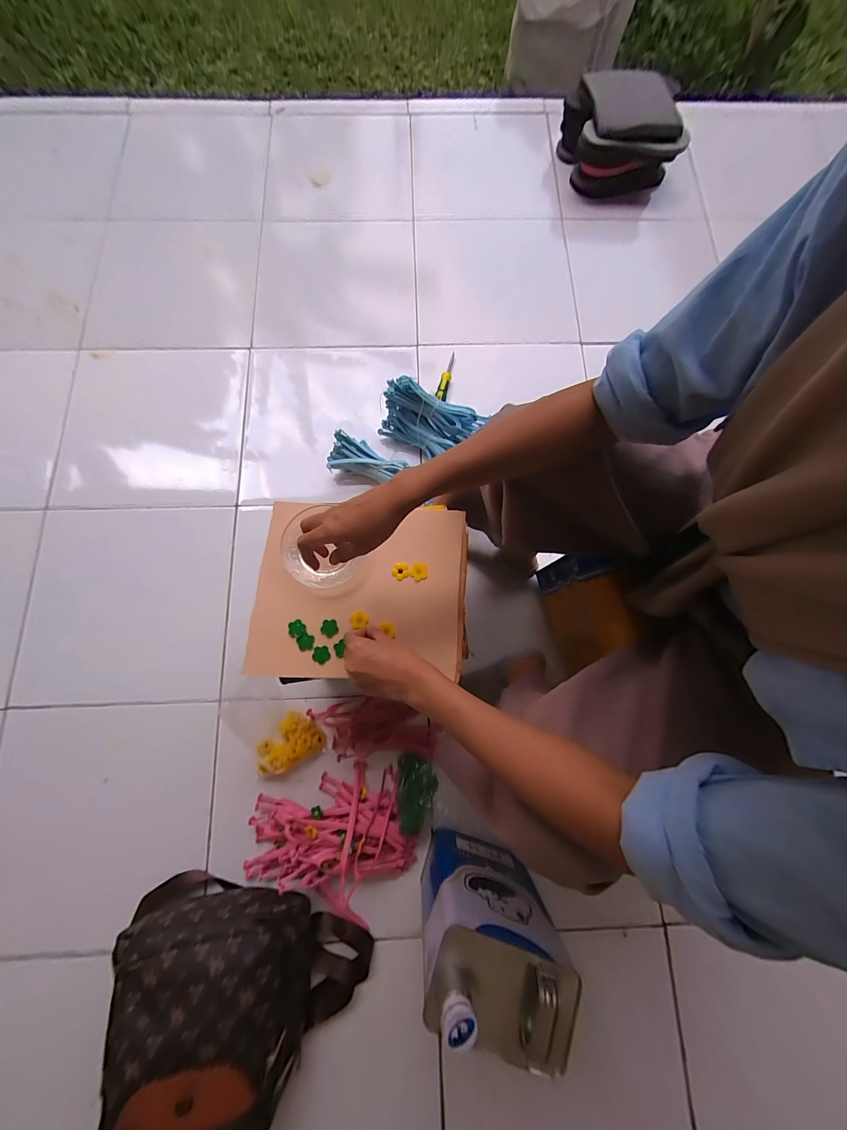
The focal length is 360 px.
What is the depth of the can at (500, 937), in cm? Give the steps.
Endpoints: (502, 847), (506, 1063)
Physical size ≈ 30.7 cm
Size in pixels = sqrt((506 - 502)^2 + (1063 - 847)^2) = 216 px
Distance from the camera = focal length * physical size / size in pixels = 360 * 30.7 / 216 = 51.2 cm
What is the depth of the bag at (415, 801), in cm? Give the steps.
Endpoints: (417, 755), (415, 839)
Physical size ≈ 14.7 cm
Size in pixels = sqrt((417 - 415)^2 + (839 - 755)^2) = 84 px
Distance from the camera = focal length * physical size / size in pixels = 360 * 14.7 / 84 = 63.0 cm
